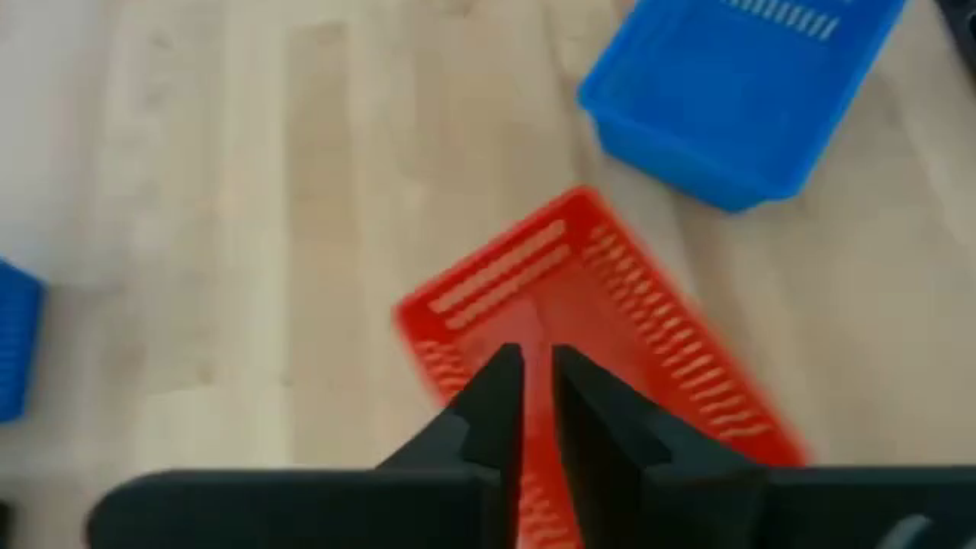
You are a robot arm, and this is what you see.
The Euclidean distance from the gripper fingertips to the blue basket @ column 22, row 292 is 359 millimetres.
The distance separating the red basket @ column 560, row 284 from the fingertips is 171 millimetres.
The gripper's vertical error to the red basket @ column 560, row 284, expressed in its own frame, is 42 millimetres down.
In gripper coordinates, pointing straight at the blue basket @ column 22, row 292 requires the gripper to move down.
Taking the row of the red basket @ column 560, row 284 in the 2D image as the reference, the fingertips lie below it.
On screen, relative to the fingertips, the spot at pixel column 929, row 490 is lower.
